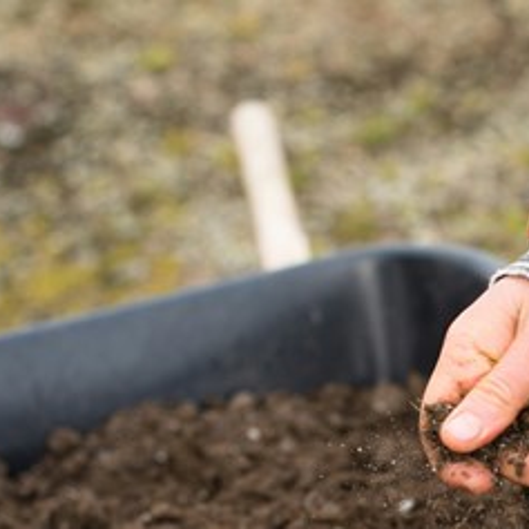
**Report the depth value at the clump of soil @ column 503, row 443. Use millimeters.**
1177

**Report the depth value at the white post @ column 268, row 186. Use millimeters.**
1938

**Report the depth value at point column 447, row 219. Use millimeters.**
2616

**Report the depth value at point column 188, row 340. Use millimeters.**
1691

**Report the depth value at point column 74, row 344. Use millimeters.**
1652

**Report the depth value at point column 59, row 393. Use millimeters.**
1663

